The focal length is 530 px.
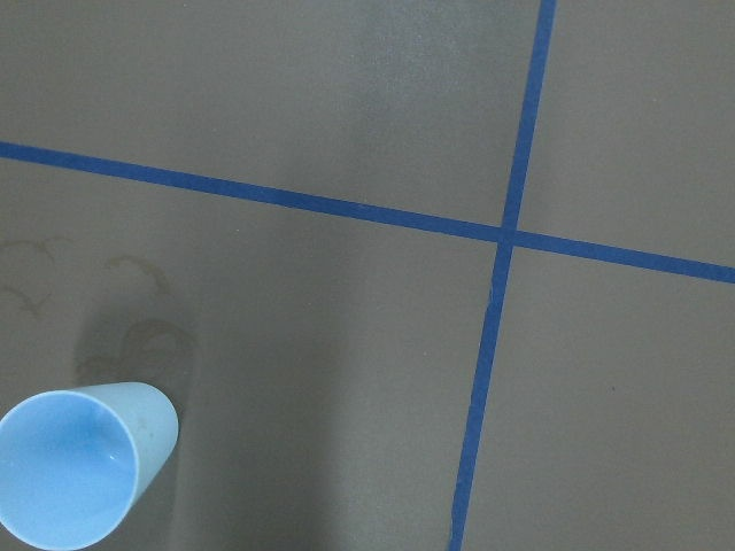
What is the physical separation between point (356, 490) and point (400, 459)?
0.111ft

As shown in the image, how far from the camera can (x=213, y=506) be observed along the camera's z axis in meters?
0.336

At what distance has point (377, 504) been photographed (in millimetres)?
335

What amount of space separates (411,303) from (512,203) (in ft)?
0.296

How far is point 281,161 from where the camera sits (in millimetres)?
337

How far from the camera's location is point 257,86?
33.8cm

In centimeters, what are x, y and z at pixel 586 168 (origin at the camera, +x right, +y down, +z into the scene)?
(13.9, -6.7, 33.7)

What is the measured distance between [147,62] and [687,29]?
34.6 cm

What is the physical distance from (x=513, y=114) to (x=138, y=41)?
0.802ft

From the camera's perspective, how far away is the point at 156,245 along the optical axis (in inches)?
13.26

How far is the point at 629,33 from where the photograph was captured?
1.108ft

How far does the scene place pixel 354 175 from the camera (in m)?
0.337

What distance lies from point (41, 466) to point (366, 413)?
0.605 ft

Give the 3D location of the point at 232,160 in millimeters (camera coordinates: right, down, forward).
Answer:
(-86, -72, 337)

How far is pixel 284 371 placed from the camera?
1.103 feet

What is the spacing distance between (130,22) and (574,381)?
365 millimetres

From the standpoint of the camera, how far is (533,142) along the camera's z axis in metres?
0.337

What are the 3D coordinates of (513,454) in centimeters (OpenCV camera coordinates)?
(9.3, 11.5, 33.6)
